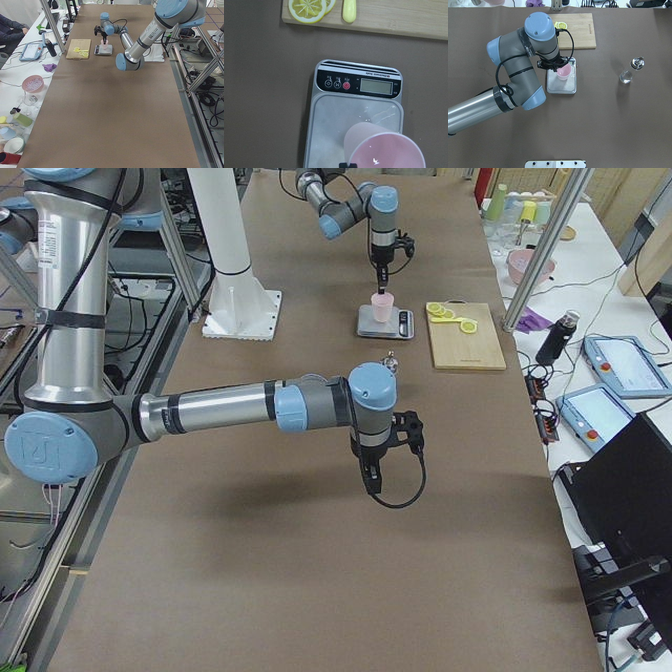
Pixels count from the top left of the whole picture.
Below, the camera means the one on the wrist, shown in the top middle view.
i need the depth for the scale at (329, 122)
a) 6.6 in
b) 9.4 in
b
depth of the cup at (383, 148)
a) 1.2 in
b) 4.5 in
c) 2.4 in
d) 8.7 in
d
Guess how far the point at (291, 134) is from the lens.
a) 10.5 in
b) 16.9 in
a
Give the depth of the point at (351, 137) relative to the camera.
a) 4.7 in
b) 24.7 in
c) 14.2 in
d) 8.1 in
d
how far the scale at (329, 122) from the cup at (383, 148)
a) 31.0 in
b) 6.9 in
c) 14.7 in
d) 3.3 in
d
Give me the range from the camera to the point at (362, 32).
a) 6.3 in
b) 11.5 in
b
What's the depth to the point at (418, 69)?
a) 11.9 in
b) 3.8 in
c) 21.1 in
d) 6.7 in
a
